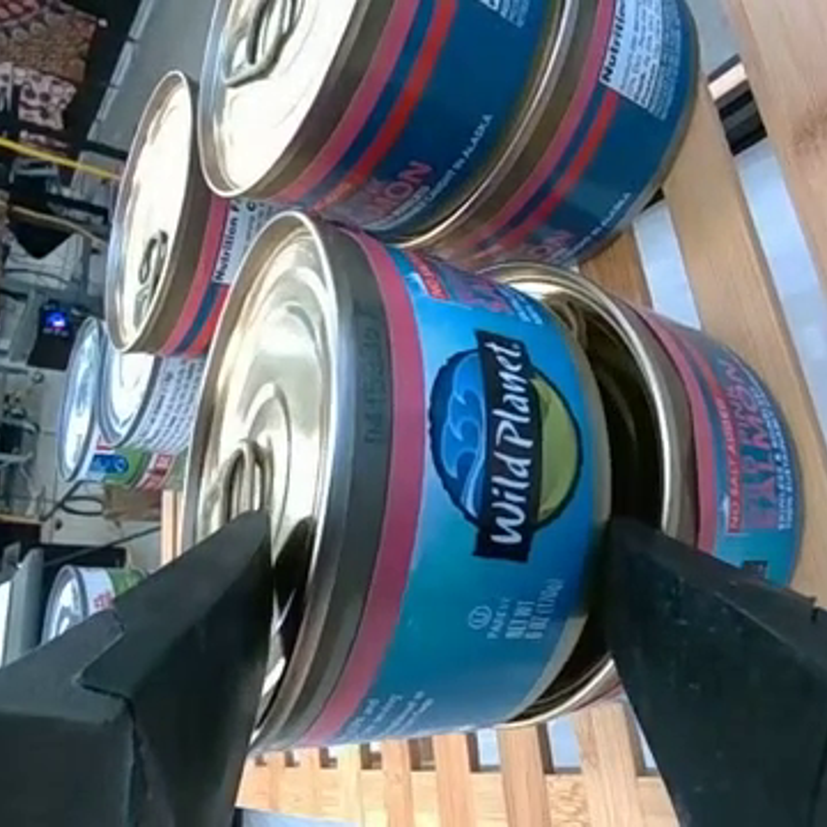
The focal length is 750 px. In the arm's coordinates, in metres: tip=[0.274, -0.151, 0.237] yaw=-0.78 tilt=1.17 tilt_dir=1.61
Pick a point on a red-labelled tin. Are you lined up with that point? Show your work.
Red-labelled tin: pixel (727, 449)
Where the gripper would land if it went straight down: (440, 542)
Error right in the picture ≈ 0.016 m
Error up in the picture ≈ 0.017 m
Picture right, in the arm's axes = (cos(yaw), sin(yaw)) = (cos(-0.78), sin(-0.78)) = (0.711, -0.703)
Picture up, in the arm's axes = (-sin(yaw), cos(yaw)) = (0.703, 0.711)
Move = error right · picture right + error up · picture up = 0.016 · (0.711, -0.703) + 0.017 · (0.703, 0.711) = (0.023, 0.001) m
New position = tip + move = (0.274, -0.151) + (0.023, 0.001) = (0.297, -0.150) m
Length of the move = √(0.023² + 0.001²) = 0.023 m
Lined up (within 0.02 m)? 0.023 ≥ 0.02, so no
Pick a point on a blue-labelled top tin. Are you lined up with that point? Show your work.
Blue-labelled top tin: pixel (405, 481)
Where the gripper would land if it went straight down: (440, 542)
Error right in the picture ≈ 0.015 m, ignoring height (the point only appears left of the landing spot because of the viewpoint)
Error up in the picture ≈ 0.005 m
Picture right, in the arm's axes = (cos(yaw), sin(yaw)) = (cos(-0.78), sin(-0.78)) = (0.711, -0.703)
Picture up, in the arm's axes = (-sin(yaw), cos(yaw)) = (0.703, 0.711)
Move = error right · picture right + error up · picture up = 0.015 · (0.711, -0.703) + 0.005 · (0.703, 0.711) = (0.014, -0.007) m
New position = tip + move = (0.274, -0.151) + (0.014, -0.007) = (0.288, -0.158) m
Length of the move = √(0.014² + (-0.007)²) = 0.016 m
Lined up (within 0.02 m)? 0.016 < 0.02, so yes
